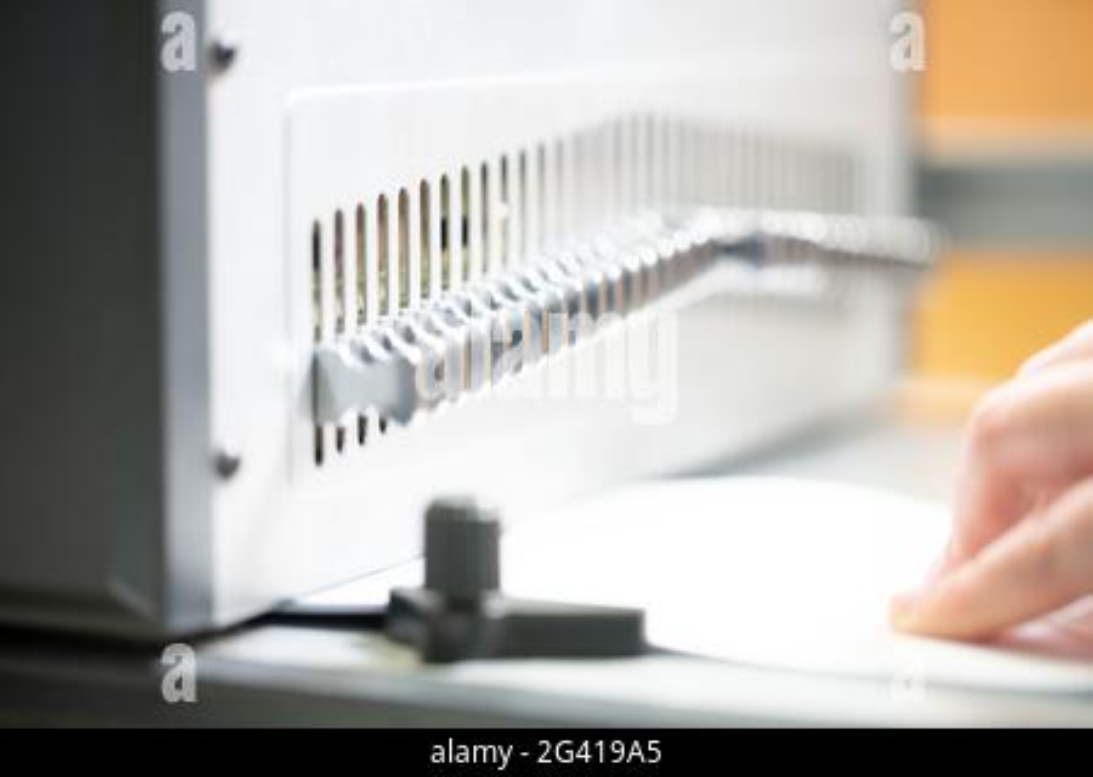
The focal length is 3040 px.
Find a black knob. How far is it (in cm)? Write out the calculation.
Location: (462, 547)
Endpoints: (457, 498), (465, 598)
Span in pixels = sqrt((465 - 457)^2 + (598 - 498)^2) = 100 px
Actual span ≈ 2.0 cm
Distance = focal length * actual span / span in pixels = 3040 * 2.0 / 100 = 60.8 cm
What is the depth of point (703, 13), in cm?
84.1
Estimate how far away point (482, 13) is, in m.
0.703
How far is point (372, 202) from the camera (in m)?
0.659
